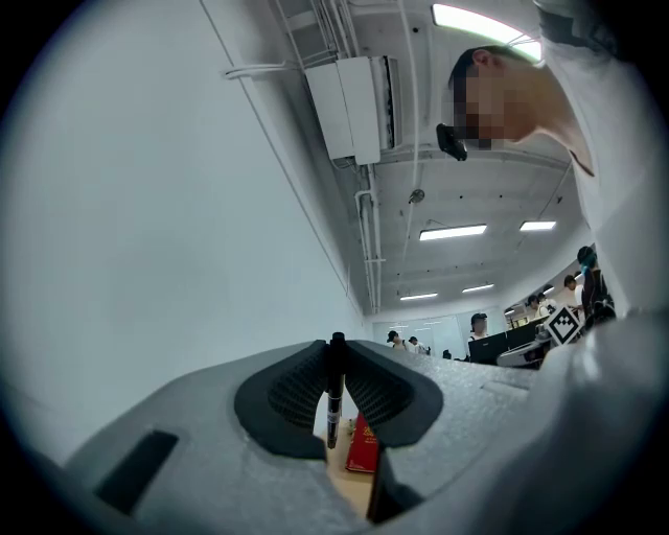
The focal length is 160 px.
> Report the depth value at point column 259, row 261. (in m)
0.62
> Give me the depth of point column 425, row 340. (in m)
4.63
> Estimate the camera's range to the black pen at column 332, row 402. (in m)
0.10
